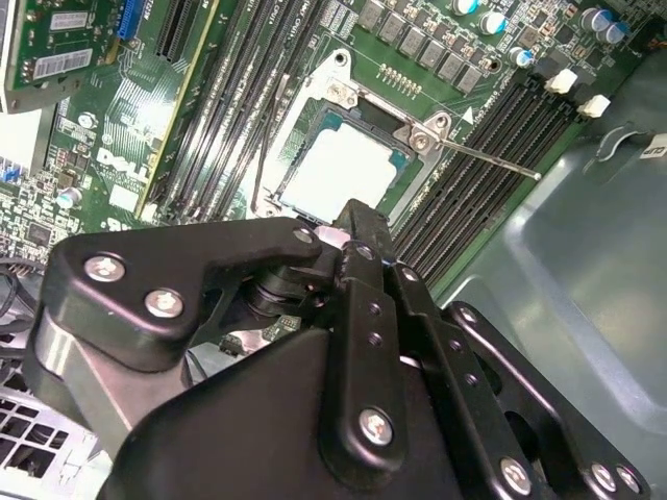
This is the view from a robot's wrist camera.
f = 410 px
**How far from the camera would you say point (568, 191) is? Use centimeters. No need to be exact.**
20

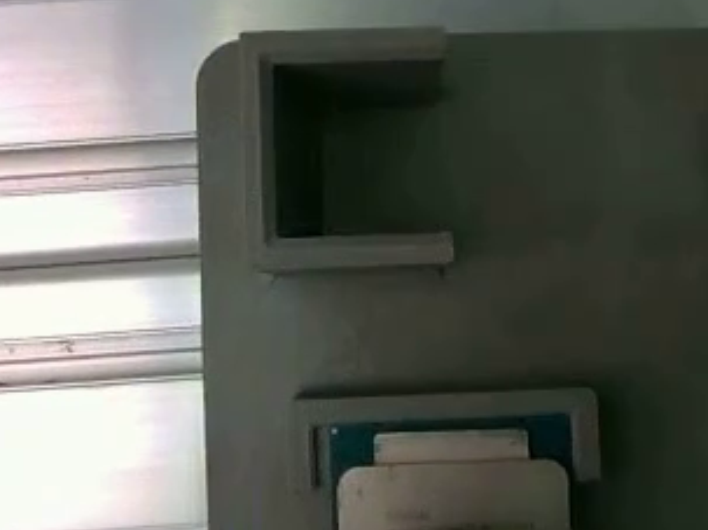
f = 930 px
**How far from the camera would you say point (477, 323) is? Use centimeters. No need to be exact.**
18

